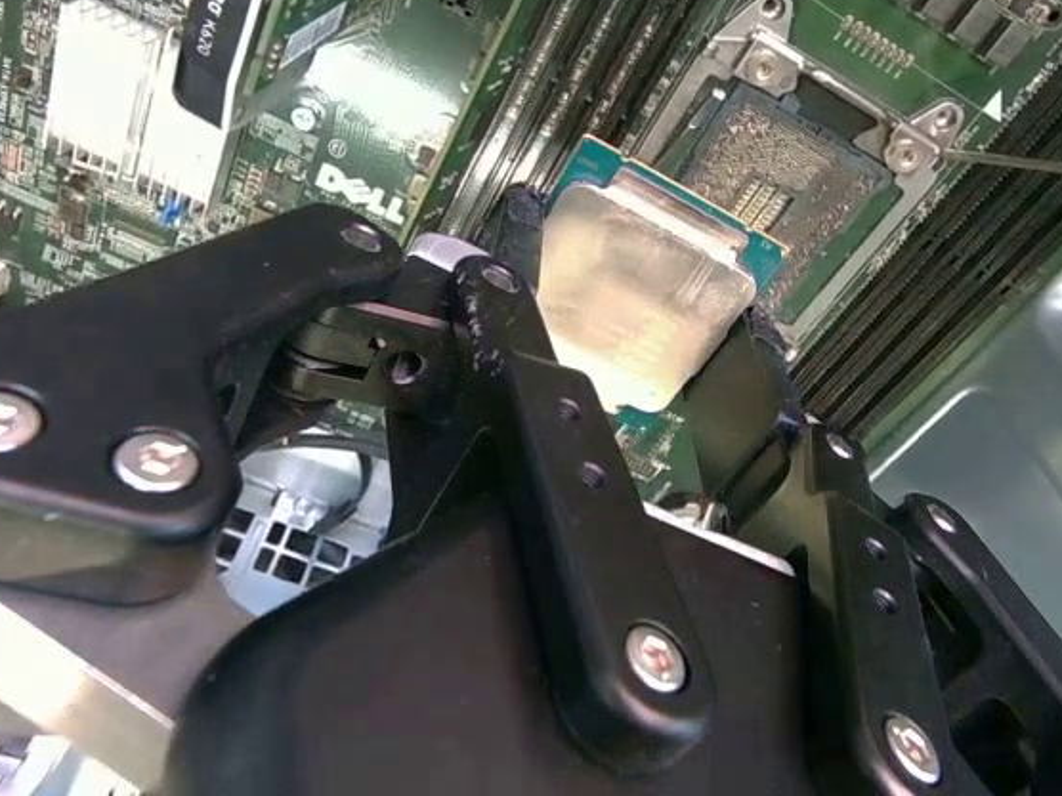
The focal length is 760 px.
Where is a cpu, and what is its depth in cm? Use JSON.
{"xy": [644, 285], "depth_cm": 14.8}
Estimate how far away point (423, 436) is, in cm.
10.7
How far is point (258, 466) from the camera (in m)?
0.298
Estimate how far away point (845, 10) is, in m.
0.184
